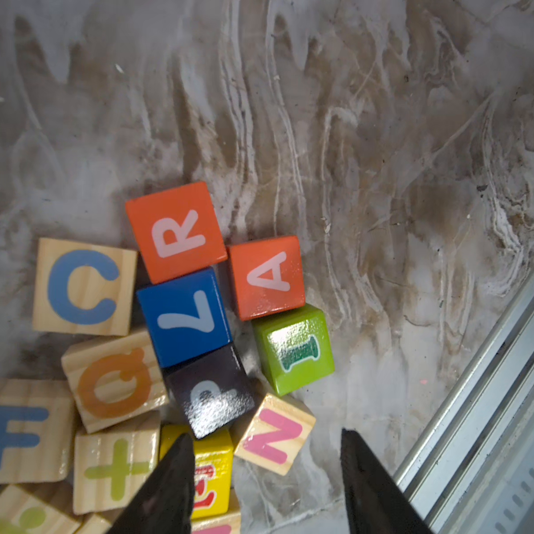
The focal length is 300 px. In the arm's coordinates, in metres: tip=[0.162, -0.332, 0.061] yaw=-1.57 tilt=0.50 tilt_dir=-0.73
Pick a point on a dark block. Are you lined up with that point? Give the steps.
Dark block: pixel (210, 388)
Going straight down, the gripper lands at: (243, 394)
Gap right in the image ≈ -0.014 m
Gap up in the image ≈ 0.005 m
Image right, in the arm's axes = (cos(yaw), sin(yaw)) = (cos(-1.57), sin(-1.57)) = (0.001, -1.000)
Image up, in the arm's axes = (-sin(yaw), cos(yaw)) = (1.000, 0.001)
Move = gap right × image right + gap up × image up = -0.014 × (0.001, -1.000) + 0.005 × (1.000, 0.001) = (0.005, 0.014) m
Target = tip + move = (0.162, -0.332) + (0.005, 0.014) = (0.167, -0.318) m
Distance to move = √(0.005² + 0.014²) = 0.015 m
Lined up (within 0.02 m)? 0.015 < 0.02, so yes
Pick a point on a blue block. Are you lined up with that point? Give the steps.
Blue block: pixel (183, 305)
Going straight down, the gripper lands at: (243, 394)
Gap right in the image ≈ -0.023 m
Gap up in the image ≈ 0.038 m
Image right, in the arm's axes = (cos(yaw), sin(yaw)) = (cos(-1.57), sin(-1.57)) = (0.001, -1.000)
Image up, in the arm's axes = (-sin(yaw), cos(yaw)) = (1.000, 0.001)
Move = gap right × image right + gap up × image up = -0.023 × (0.001, -1.000) + 0.038 × (1.000, 0.001) = (0.038, 0.023) m
Target = tip + move = (0.162, -0.332) + (0.038, 0.023) = (0.200, -0.309) m
Distance to move = √(0.038² + 0.023²) = 0.044 m
Lined up (within 0.02 m)? 0.044 ≥ 0.02, so no
